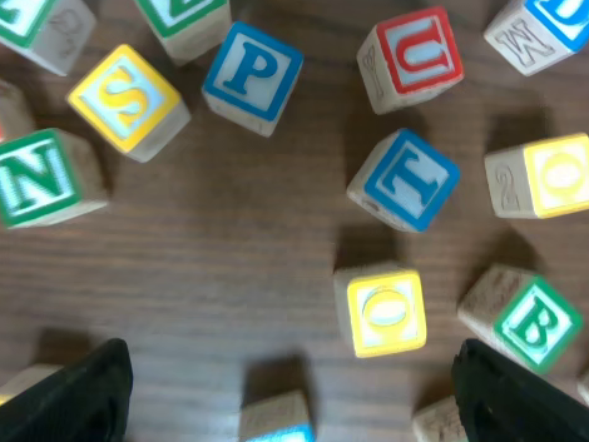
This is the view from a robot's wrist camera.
Query: If the hand sits mid-frame, which side of it, left or right, has more room to spare because of the green block located at (539,324)?
Result: Left.
Query: In 'from the camera, the yellow block located at (124,98) is on the ___ of the blue-bordered cube located at (252,77)', which option is incorrect, left or right?
Result: Right.
Query: Pushing the blue-bordered cube located at (252,77) in a straight line until it touches the yellow block located at (124,98): which way does the blue-bordered cube located at (252,77) travel in the camera's view, left or right?
Result: Left.
Query: If the photo were rotated 90 degrees clockwise, which would be further right: the yellow block located at (124,98) or the green block located at (539,324)?
Result: The yellow block.
